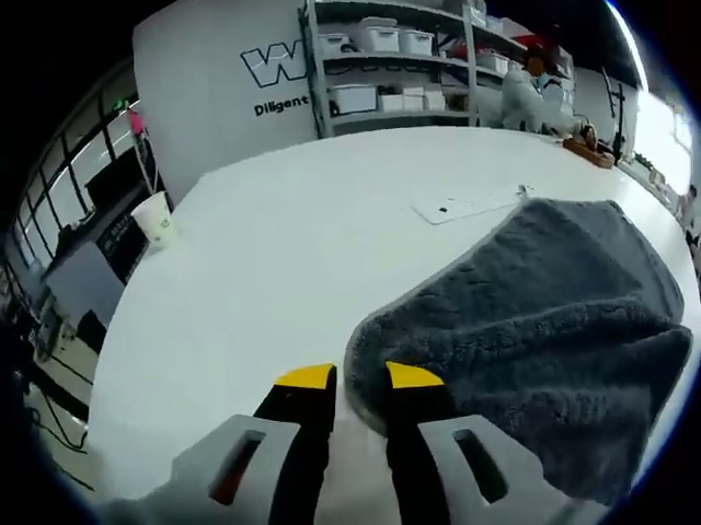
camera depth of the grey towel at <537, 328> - 11.5 cm
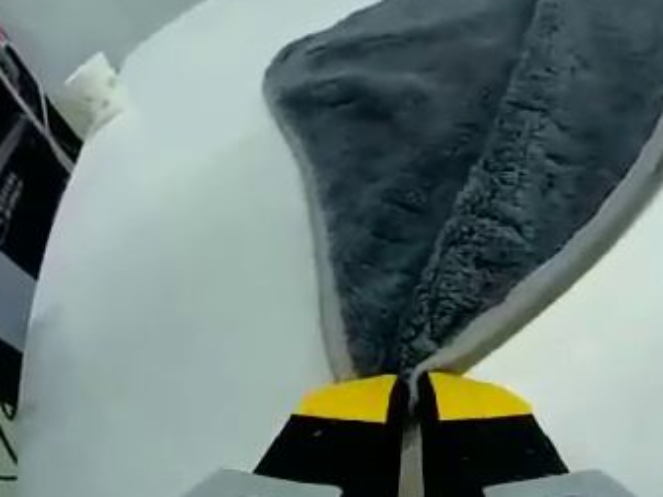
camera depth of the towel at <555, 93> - 15.4 cm
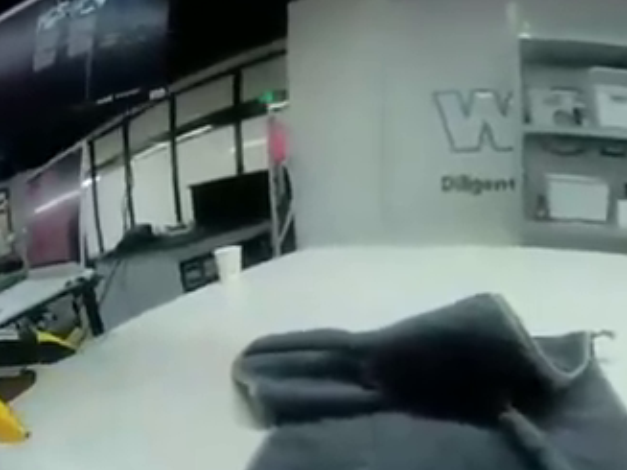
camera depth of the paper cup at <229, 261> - 99.4 cm
